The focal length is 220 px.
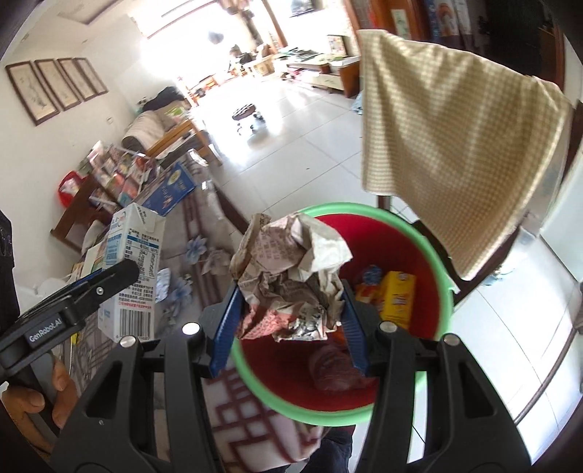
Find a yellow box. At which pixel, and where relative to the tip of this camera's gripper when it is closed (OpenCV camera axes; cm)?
[396, 295], offset (12.8, 4.5, 11.2)

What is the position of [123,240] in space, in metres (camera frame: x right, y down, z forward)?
(-0.126, 0.009, 0.136)

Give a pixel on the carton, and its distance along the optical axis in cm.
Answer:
(143, 249), 14.7 cm

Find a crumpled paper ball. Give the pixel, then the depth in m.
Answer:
(287, 276), 0.105 m

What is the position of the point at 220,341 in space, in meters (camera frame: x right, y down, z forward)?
(-0.026, 0.043, 0.074)

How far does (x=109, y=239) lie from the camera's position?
15.2 centimetres

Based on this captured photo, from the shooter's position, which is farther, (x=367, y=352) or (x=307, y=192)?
(x=307, y=192)

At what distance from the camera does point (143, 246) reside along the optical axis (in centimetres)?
14.9

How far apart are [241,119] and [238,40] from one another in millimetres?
3038

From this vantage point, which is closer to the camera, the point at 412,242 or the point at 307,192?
the point at 412,242

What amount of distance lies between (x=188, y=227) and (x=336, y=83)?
2.38m

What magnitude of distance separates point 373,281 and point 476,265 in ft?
0.78

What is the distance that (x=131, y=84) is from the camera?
2275 mm

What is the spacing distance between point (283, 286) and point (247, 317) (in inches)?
1.03

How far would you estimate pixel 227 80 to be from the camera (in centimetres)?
449.9

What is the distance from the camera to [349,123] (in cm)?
178.5

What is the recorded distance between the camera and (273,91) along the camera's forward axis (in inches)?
118.78

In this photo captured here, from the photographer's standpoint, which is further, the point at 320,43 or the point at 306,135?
the point at 320,43

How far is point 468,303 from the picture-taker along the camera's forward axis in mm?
730

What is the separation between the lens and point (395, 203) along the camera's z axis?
116.7 cm
